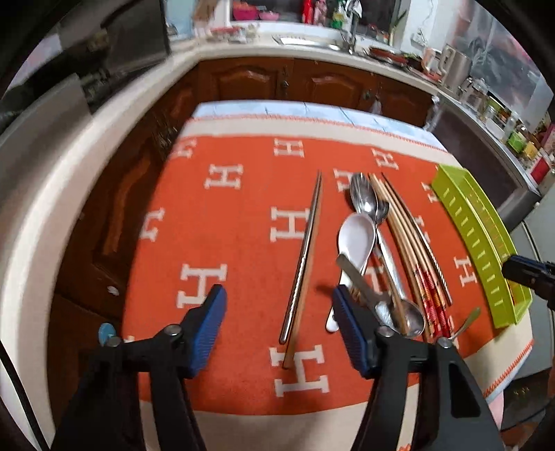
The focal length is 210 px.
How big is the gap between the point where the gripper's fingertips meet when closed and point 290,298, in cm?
6.8

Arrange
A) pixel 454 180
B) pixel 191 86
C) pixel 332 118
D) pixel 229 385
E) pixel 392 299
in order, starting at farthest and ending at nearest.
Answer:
pixel 191 86 > pixel 332 118 > pixel 454 180 > pixel 392 299 > pixel 229 385

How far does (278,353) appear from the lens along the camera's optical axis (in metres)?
0.165

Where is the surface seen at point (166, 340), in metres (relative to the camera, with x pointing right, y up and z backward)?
(-0.042, -0.040, -0.067)

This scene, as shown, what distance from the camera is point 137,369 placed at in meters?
0.058

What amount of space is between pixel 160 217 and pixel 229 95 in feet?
2.345

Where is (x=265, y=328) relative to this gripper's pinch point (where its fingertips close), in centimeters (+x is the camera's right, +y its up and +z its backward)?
(-0.9, -4.9, -4.6)

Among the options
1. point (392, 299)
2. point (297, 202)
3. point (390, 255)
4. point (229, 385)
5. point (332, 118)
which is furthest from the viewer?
point (332, 118)

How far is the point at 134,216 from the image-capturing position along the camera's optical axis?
0.321m

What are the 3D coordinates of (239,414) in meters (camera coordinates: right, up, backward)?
(-0.031, -0.152, -0.131)

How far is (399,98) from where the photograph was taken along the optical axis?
0.713 metres

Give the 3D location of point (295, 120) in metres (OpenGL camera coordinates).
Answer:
(0.038, 0.224, -0.376)

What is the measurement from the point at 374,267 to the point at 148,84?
490 mm

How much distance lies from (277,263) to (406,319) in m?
0.147

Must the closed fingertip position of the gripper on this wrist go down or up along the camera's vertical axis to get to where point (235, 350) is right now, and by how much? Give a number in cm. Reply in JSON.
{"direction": "down", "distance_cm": 6.6}

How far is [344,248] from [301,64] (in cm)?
77.0

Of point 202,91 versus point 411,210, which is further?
point 202,91

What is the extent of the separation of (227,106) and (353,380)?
1.734 ft

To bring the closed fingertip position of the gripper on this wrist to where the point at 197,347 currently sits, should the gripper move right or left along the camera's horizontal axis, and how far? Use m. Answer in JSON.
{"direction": "left", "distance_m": 0.030}

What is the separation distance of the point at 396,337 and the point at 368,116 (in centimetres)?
54.8

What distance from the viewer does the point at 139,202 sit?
0.341m

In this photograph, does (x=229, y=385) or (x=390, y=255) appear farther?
(x=390, y=255)

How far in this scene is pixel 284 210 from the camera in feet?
0.818

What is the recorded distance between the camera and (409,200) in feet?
0.922

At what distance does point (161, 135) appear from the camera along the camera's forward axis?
40.7 centimetres

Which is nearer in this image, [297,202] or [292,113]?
[297,202]

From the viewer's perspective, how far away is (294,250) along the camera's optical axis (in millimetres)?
222
